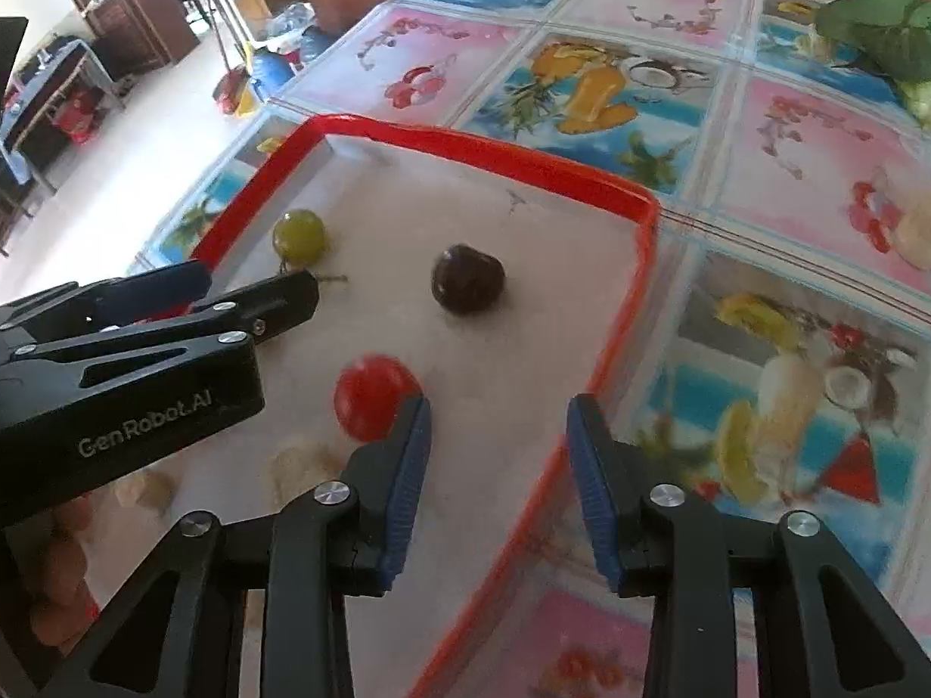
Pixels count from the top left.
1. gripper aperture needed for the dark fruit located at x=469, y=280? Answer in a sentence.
Measured across, the dark fruit located at x=469, y=280 comes to 0.027 m.
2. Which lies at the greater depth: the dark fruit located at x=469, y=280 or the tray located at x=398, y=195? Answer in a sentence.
Seen from the camera, of the dark fruit located at x=469, y=280 and the tray located at x=398, y=195 the further one is the tray.
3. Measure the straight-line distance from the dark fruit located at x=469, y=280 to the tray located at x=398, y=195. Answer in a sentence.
The Euclidean distance from the dark fruit located at x=469, y=280 to the tray located at x=398, y=195 measures 0.083 m.
